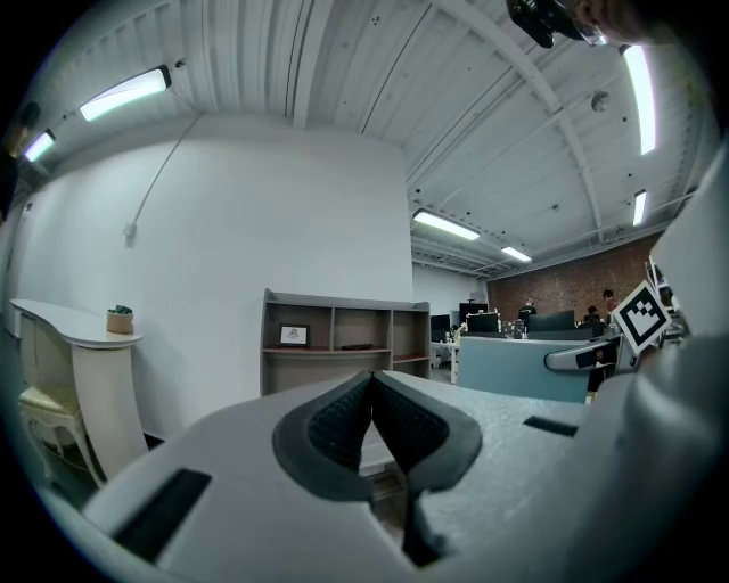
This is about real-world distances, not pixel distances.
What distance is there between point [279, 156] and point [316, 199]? 0.46m
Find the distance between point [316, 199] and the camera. 0.98m
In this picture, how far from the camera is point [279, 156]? 0.94m
